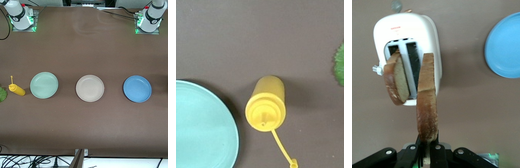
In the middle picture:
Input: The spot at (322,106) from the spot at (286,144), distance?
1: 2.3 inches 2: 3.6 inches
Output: 2: 3.6 inches
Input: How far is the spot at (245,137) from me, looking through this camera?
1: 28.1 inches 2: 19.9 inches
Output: 2: 19.9 inches
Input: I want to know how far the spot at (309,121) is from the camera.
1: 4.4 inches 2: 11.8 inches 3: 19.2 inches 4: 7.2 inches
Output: 3: 19.2 inches
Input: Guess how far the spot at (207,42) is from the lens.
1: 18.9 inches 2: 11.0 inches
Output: 1: 18.9 inches
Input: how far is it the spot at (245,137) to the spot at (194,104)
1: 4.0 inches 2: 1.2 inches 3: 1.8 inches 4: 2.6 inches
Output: 1: 4.0 inches
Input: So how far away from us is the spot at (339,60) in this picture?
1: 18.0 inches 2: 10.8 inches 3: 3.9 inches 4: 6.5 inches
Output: 1: 18.0 inches
